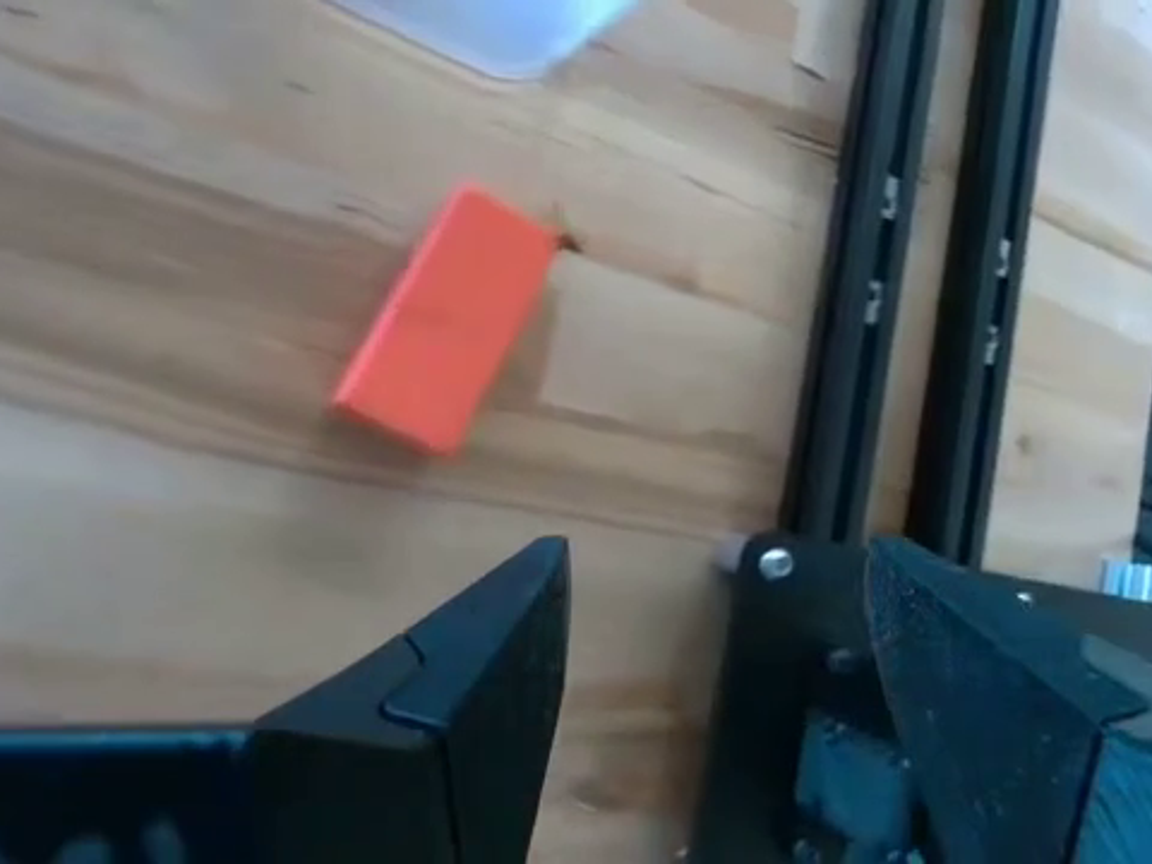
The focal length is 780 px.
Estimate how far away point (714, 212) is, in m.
0.250
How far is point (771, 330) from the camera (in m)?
0.260
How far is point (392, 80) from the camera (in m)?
0.206
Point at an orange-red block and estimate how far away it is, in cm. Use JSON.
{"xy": [454, 315], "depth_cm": 18.6}
